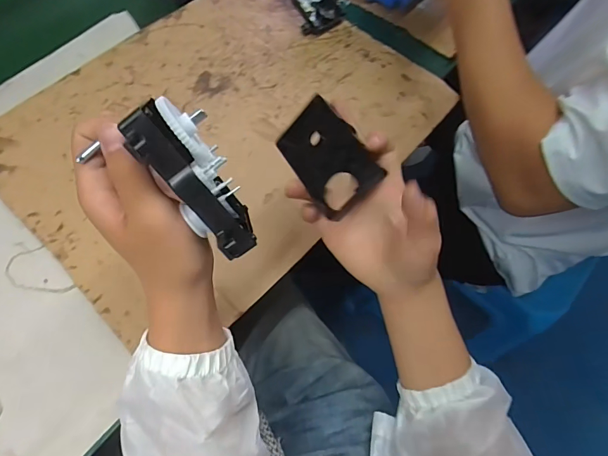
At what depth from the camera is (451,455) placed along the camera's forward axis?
0.350 metres

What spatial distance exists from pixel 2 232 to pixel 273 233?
0.290 metres

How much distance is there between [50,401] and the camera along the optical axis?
33.2 cm

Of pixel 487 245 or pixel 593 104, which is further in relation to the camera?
pixel 487 245

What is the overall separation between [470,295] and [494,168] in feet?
1.533

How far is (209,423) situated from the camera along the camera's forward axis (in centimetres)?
25.7

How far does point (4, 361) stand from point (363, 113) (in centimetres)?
48.5

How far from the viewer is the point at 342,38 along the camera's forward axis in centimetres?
59.0

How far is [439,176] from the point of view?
0.698 m

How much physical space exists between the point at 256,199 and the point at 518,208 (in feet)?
0.927

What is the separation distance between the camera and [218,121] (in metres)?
0.488

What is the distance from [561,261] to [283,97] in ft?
1.566

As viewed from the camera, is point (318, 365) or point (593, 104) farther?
point (318, 365)

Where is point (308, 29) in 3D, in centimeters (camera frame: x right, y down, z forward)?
(0.6, -30.1, 58.1)

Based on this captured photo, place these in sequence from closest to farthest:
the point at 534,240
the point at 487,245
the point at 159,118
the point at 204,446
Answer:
the point at 159,118, the point at 204,446, the point at 534,240, the point at 487,245

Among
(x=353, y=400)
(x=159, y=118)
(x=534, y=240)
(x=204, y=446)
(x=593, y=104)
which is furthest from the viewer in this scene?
(x=534, y=240)

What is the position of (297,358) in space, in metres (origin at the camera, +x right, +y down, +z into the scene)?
(-0.009, 0.172, 0.506)

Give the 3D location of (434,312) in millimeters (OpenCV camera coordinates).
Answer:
(116, 75, 349)

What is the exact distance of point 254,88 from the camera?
0.521 metres

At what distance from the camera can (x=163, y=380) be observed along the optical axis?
0.823ft

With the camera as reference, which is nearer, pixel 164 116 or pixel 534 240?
pixel 164 116

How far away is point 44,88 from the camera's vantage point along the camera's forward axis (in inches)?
18.57

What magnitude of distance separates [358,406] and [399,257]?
0.265 m
